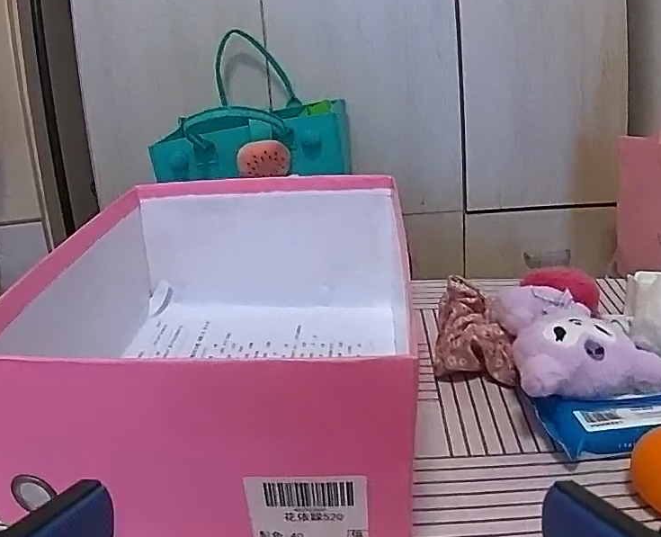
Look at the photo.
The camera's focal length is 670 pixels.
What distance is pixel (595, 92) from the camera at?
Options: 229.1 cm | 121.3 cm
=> 121.3 cm
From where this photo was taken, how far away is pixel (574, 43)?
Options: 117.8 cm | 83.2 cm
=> 117.8 cm
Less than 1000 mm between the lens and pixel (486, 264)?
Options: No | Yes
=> No
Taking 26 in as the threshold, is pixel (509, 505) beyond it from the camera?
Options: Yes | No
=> No
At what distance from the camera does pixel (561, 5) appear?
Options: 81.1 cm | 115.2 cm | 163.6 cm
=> 115.2 cm
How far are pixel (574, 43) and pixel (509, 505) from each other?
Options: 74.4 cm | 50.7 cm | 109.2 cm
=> 109.2 cm
